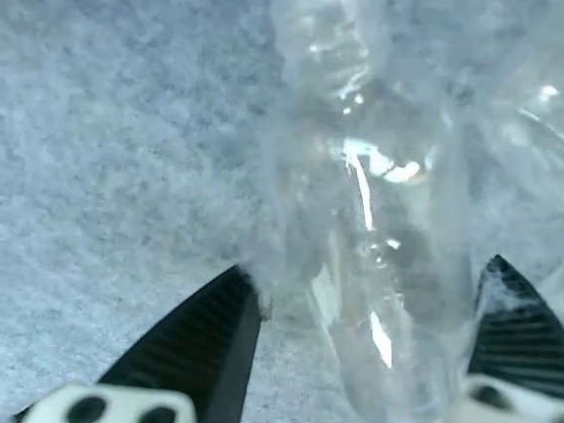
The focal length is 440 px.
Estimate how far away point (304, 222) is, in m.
0.131
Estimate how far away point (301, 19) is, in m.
0.097
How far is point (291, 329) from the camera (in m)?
0.166
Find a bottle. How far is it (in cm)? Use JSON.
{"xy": [369, 178], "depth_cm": 11.6}
